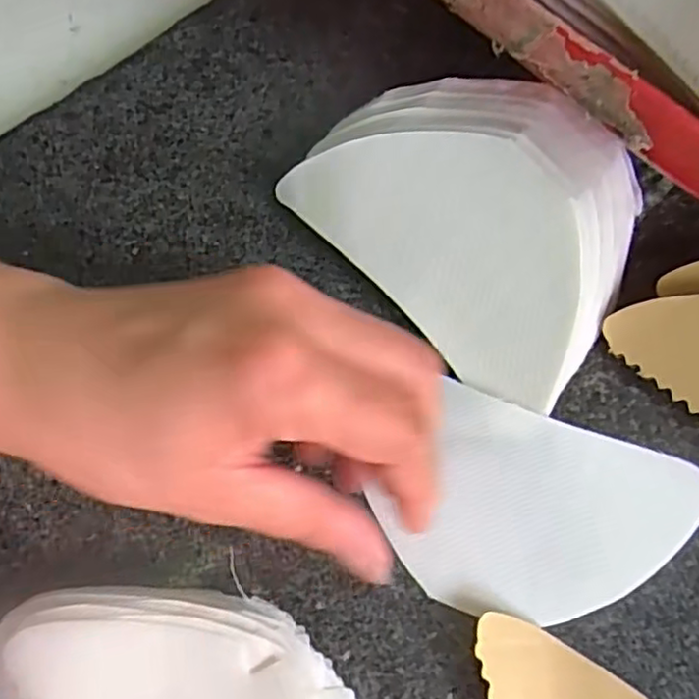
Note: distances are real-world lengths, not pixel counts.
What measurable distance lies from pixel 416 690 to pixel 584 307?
151mm

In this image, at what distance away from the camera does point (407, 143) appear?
0.908ft

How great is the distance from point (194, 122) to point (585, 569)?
0.854ft

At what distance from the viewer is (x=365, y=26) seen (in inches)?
13.42

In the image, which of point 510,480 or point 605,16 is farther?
point 605,16

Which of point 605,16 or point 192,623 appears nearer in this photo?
point 192,623

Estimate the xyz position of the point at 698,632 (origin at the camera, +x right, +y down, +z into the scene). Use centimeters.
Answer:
(12.3, 10.0, 23.8)

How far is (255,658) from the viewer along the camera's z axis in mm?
221

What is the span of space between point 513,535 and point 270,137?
0.207m

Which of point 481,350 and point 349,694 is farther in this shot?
point 481,350

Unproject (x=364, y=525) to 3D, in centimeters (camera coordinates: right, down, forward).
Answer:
(0.5, 5.4, 20.8)

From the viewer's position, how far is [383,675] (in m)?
0.237

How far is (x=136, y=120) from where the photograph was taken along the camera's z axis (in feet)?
1.069

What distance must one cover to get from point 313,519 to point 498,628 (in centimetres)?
8.1

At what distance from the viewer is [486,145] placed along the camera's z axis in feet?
0.870

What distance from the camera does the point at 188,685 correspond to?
22.0 centimetres

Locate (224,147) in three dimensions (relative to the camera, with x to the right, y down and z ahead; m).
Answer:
(-0.059, -0.095, 0.318)

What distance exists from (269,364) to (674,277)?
0.183 m

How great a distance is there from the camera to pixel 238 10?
0.344m

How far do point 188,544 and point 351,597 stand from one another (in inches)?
2.55

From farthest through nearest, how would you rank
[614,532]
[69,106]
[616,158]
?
[69,106], [616,158], [614,532]

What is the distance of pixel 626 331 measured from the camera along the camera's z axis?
263 mm

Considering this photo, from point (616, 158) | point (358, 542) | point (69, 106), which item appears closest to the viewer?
point (358, 542)
